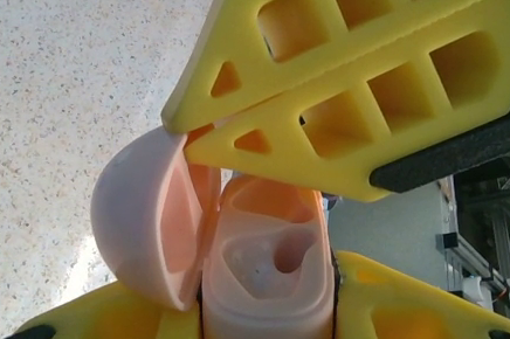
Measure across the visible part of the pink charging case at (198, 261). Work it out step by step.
Actual size ≈ 3.7 cm
Opposite edges: (93, 217), (331, 318)
Size in the image = √((331 - 93)² + (318 - 217)²) = 259 px
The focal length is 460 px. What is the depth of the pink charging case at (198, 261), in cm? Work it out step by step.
Depth = focal length × actual size / size in the image = 460 × 3.7 / 259 = 6.6 cm
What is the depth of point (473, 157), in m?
0.076
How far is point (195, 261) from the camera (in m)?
0.072
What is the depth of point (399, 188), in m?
0.078
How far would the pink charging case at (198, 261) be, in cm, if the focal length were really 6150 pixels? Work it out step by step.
Depth = focal length × actual size / size in the image = 6150 × 3.7 / 259 = 87.9 cm
